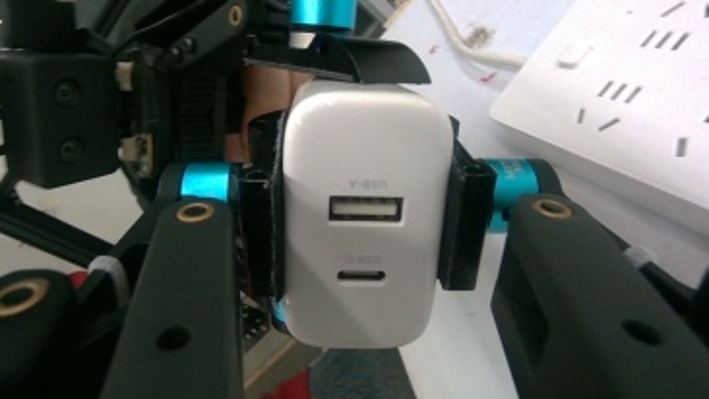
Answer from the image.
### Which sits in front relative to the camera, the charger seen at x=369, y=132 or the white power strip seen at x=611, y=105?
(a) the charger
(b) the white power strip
(a) the charger

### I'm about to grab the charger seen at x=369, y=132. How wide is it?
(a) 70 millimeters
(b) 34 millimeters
(b) 34 millimeters

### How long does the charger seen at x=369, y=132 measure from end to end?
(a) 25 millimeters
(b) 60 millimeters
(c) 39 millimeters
(b) 60 millimeters

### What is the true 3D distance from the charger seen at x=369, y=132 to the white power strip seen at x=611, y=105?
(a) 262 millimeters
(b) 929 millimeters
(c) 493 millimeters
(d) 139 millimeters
(d) 139 millimeters

